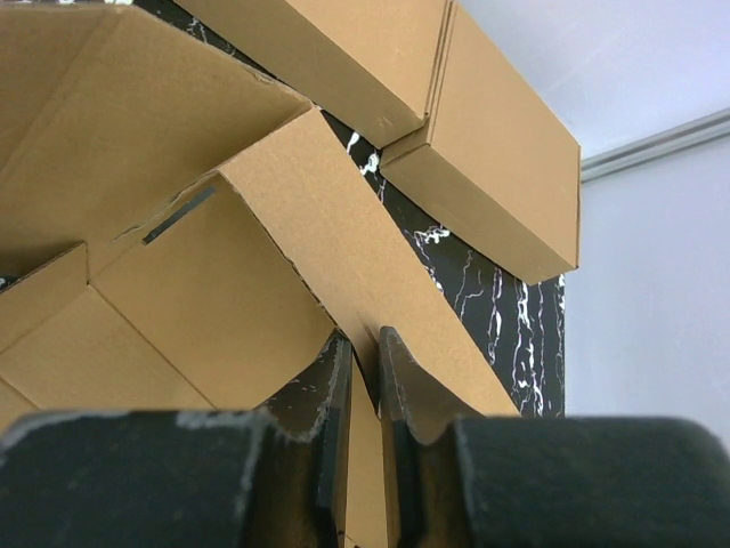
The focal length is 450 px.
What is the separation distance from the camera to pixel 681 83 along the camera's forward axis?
54.9cm

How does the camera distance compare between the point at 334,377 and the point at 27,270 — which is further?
the point at 27,270

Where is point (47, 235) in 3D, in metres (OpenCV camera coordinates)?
(-0.133, -0.018, 0.182)

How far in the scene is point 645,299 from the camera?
1.940ft

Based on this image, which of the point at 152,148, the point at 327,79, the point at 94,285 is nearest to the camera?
the point at 152,148

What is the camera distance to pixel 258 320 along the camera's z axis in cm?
21.3

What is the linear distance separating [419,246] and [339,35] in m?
0.195

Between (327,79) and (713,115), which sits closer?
(327,79)

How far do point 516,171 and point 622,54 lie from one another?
22.3 centimetres

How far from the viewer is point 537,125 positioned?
0.504 meters

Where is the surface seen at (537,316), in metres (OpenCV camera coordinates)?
(0.210, 0.047, 0.555)

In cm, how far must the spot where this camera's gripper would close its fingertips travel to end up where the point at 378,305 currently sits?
1.2

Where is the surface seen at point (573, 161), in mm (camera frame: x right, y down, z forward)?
(254, -146, 553)

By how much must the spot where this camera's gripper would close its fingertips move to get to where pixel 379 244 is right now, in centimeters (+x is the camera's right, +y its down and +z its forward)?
(0.5, -3.1, 0.5)

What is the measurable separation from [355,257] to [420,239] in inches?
11.78

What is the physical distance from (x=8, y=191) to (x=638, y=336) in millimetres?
652

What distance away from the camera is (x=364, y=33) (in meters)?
0.342

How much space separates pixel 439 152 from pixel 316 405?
33.0 centimetres

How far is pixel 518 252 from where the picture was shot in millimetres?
489

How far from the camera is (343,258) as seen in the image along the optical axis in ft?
0.456

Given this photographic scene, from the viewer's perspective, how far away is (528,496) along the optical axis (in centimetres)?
3.0

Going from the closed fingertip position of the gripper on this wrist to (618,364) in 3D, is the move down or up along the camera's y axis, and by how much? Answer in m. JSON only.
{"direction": "down", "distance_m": 0.095}

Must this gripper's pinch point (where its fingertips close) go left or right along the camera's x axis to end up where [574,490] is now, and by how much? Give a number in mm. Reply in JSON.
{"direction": "right", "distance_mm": 16}

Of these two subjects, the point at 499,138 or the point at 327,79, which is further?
the point at 499,138

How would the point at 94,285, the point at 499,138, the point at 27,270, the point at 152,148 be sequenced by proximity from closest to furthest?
the point at 152,148 < the point at 27,270 < the point at 94,285 < the point at 499,138

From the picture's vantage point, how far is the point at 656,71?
53.6cm

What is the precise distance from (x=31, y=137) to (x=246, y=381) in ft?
0.506
